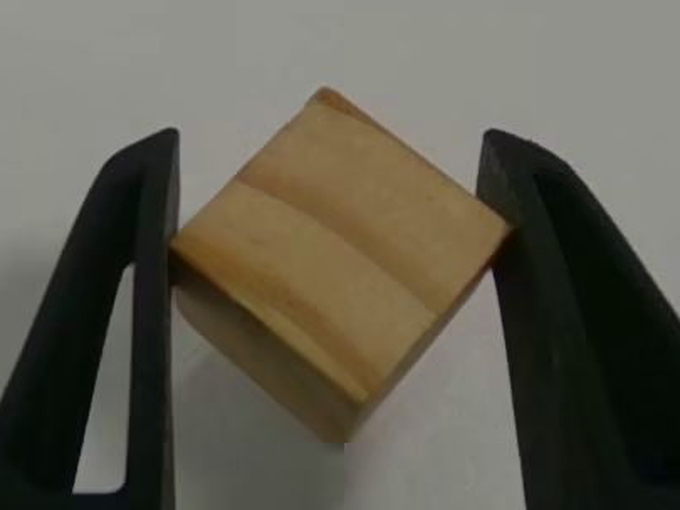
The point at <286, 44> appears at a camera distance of 17.4 cm.
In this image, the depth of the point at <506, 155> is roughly 11.4 cm.
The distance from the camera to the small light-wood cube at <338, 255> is 10.3 cm.
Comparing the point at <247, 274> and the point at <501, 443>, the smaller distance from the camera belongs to the point at <247, 274>.
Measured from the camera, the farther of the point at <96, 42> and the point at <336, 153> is the point at <96, 42>.
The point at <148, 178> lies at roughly 10.7 cm from the camera.
